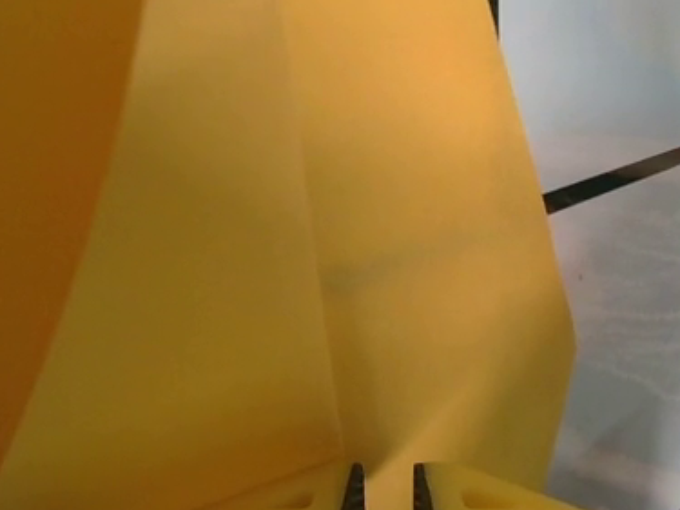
* **the paper at [164, 247] camera depth:** 7.3 cm
* **the point at [189, 500] camera depth:** 7.8 cm
* **the point at [524, 247] camera depth:** 11.5 cm
* **the point at [174, 224] camera depth:** 7.3 cm
* **the point at [657, 69] camera depth:** 13.5 cm
* **the point at [635, 182] camera depth:** 13.7 cm
* **the point at [89, 88] camera range:** 6.6 cm
* **measured depth of the point at [456, 458]:** 11.2 cm
